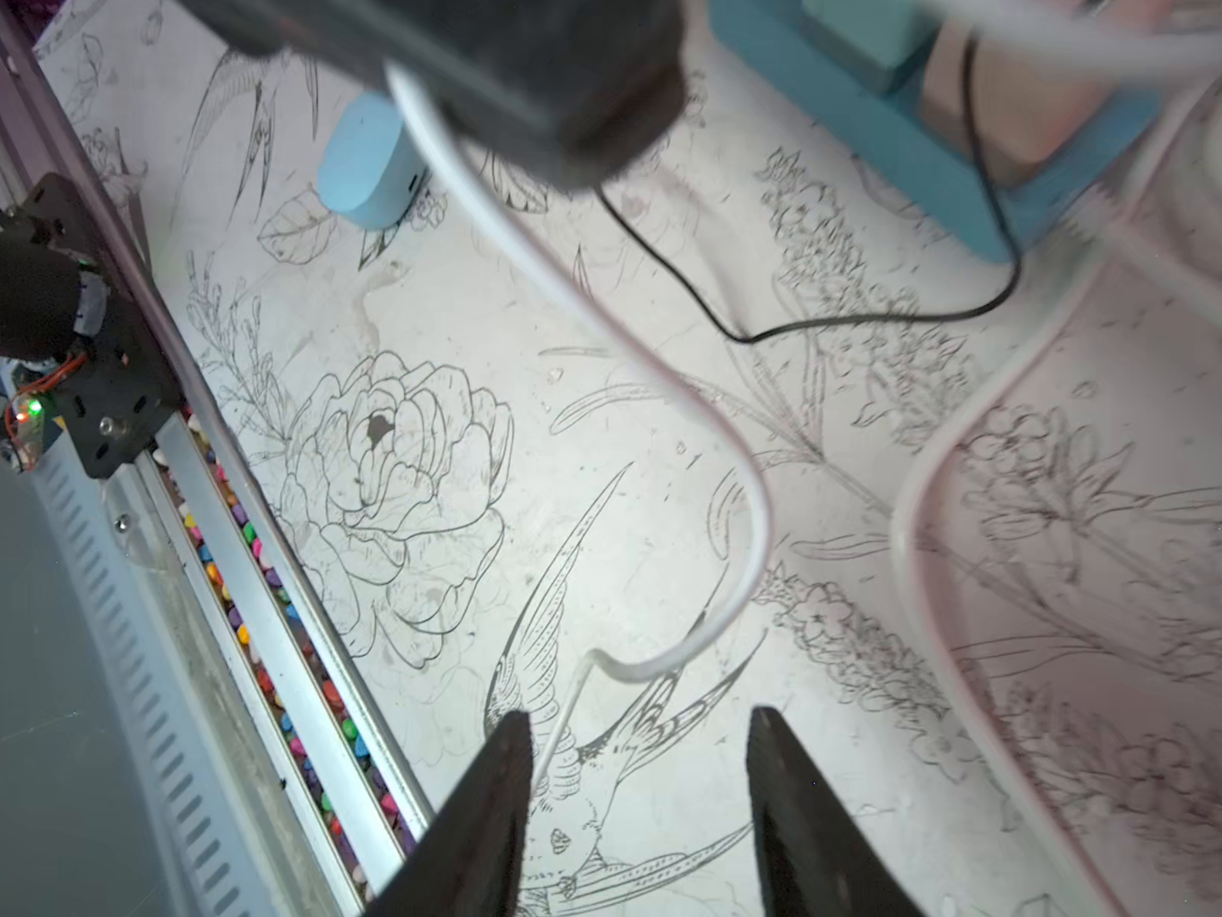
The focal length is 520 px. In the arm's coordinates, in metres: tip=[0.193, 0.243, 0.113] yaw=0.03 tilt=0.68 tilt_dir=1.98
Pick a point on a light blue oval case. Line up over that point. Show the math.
Light blue oval case: at (370, 175)
Going straight down, the gripper lands at: (720, 640)
Offset right in the image ≈ -0.151 m
Offset up in the image ≈ 0.187 m
Image right, in the arm's axes = (cos(yaw), sin(yaw)) = (cos(0.03), sin(0.03)) = (1.000, 0.030)
Image up, in the arm's axes = (-sin(yaw), cos(yaw)) = (-0.030, 1.000)
Move = offset right × image right + offset up × image up = -0.151 × (1.000, 0.030) + 0.187 × (-0.030, 1.000) = (-0.157, 0.182) m
Goal = tip + move = (0.193, 0.243) + (-0.157, 0.182) = (0.036, 0.425) m
Distance to move = √((-0.157)² + 0.182²) = 0.240 m
Lined up already (within 0.02 m)? 0.240 ≥ 0.02, so no
